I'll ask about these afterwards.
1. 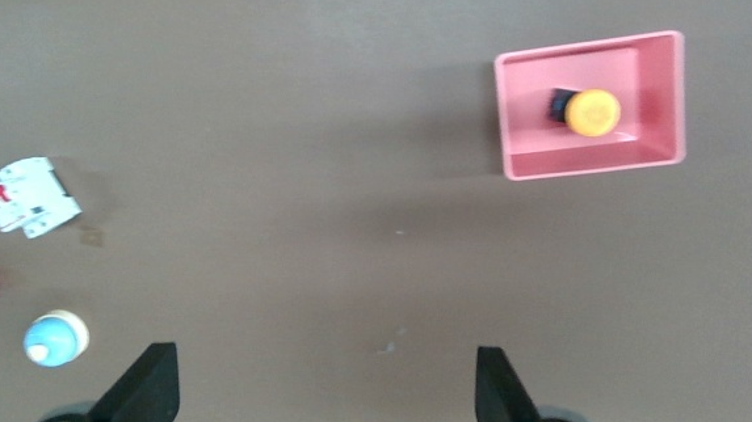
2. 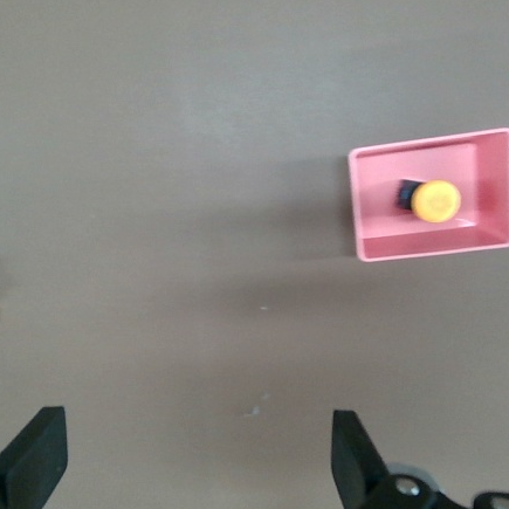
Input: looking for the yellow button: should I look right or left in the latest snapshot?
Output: Right
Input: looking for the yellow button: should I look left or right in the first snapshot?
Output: Right
